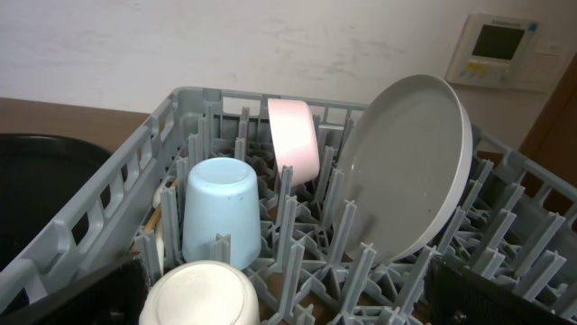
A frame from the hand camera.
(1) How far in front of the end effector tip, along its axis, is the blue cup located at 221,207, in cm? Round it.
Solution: 12cm
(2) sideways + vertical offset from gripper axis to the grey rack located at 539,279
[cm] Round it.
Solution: 22cm right, 13cm down
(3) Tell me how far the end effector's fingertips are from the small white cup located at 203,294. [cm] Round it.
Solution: 7cm
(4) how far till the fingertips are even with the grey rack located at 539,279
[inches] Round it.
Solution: 5in
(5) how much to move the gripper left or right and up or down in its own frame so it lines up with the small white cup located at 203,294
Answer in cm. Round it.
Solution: 4cm left, 5cm down
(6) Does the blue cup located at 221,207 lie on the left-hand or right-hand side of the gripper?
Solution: left
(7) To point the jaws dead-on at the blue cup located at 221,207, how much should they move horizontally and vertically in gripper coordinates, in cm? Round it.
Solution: 5cm left, 6cm down
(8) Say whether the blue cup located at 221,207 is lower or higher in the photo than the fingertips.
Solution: higher
